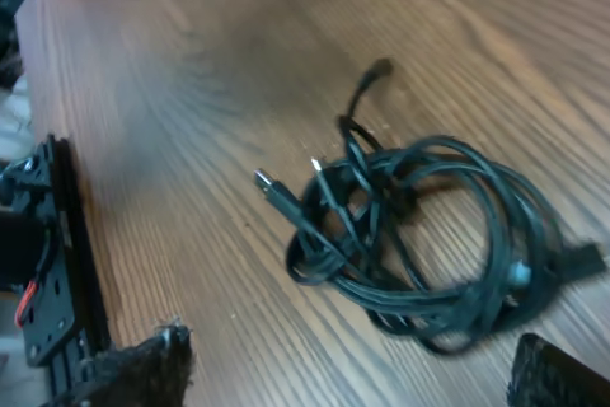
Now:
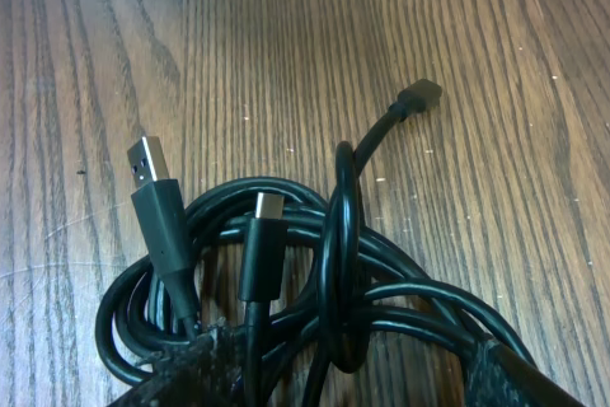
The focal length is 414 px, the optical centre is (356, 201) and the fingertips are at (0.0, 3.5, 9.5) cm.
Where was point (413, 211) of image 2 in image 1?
[413, 130]
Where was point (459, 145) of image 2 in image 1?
[415, 78]
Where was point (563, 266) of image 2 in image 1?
[509, 99]
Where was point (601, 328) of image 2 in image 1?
[549, 115]
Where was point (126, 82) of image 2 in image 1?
[242, 171]
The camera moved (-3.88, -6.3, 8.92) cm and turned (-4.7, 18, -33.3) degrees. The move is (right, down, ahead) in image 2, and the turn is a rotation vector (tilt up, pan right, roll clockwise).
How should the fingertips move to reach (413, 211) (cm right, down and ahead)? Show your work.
Same point in image 1: (413, 130)
Lens distortion: small
Corrected for the turn = (413, 130) rotated by (4.7, -18, 33.3) degrees = (329, 103)
Parallax in y = 103 - 211 = -108 px
Pixels from centre = 103 - 201 = -98 px
Depth = (focal length * move down - pixels from centre * move ahead) / parallax = (414 * (-6.3) - (-98) * 8.92) / (-108) = (-2608.2 - (-874.16)) / (-108) = -1734.04 / (-108) = 16.1 cm
Right of the camera = (x - centre x) * depth / focal length = (413 - 356) * 16.1 / 414 = 2.2 cm
Down from the camera = (y - centre y) * depth / focal length = (211 - 201) * 16.1 / 414 = 0.4 cm
Offset = (right, down, depth) - fingertips = (2.2, 0.4, 16.1) - (0.0, 3.5, 9.5) = (2.2, -3.1, 6.6) cm
Is that point where the fingertips would close? no
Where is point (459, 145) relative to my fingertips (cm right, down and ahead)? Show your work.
Same point in image 1: (415, 78)
Lens distortion: small
Corrected for the turn = (415, 78) rotated by (4.7, -18, 33.3) degrees = (359, 61)
Parallax in x = 359 - 459 = -100 px
Pixels from centre = 359 - 356 = 3 px
Depth = (focal length * move right - pixels from centre * move ahead) / parallax = (414 * (-3.88) - 3 * 8.92) / (-100) = (-1606.32 - 26.76) / (-100) = -1633.08 / (-100) = 16.3 cm
Right of the camera = (x - centre x) * depth / focal length = (459 - 356) * 16.3 / 414 = 4.1 cm
Down from the camera = (y - centre y) * depth / focal length = (145 - 201) * 16.3 / 414 = -2.2 cm
Offset = (right, down, depth) - fingertips = (4.1, -2.2, 16.3) - (0.0, 3.5, 9.5) = (4.1, -5.7, 6.8) cm
Is that point where the fingertips would close? no
